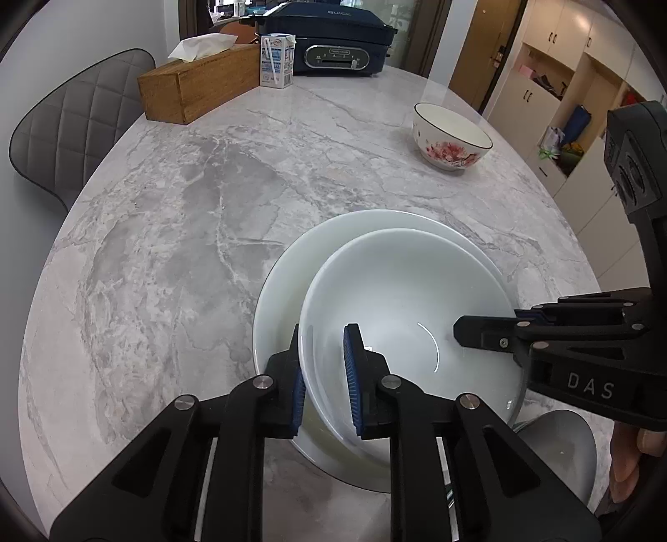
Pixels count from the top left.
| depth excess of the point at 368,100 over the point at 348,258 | 27.6 cm |
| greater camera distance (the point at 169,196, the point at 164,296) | the point at 169,196 |
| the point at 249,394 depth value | 7.0 cm |
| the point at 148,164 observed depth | 24.8 cm |
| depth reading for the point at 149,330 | 15.2 cm |
